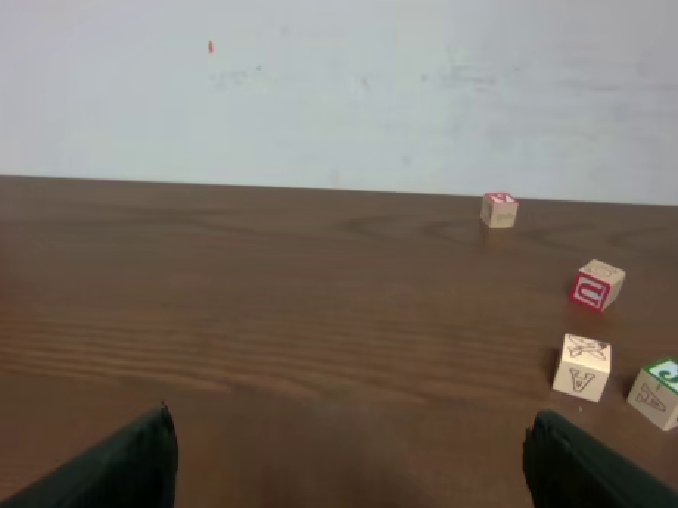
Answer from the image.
Would the pale block @ (582, 370) have to move leftward in the picture to reach its centre? Answer: yes
Would telling the robot to swing its gripper rightward in the camera frame send it away from it or toward it, with respect to the pale block @ (582, 370)? Answer: toward it
Is the red-faced cube @ (600, 280) inside a full-height crop that spans from the image's left edge to the gripper? Answer: no
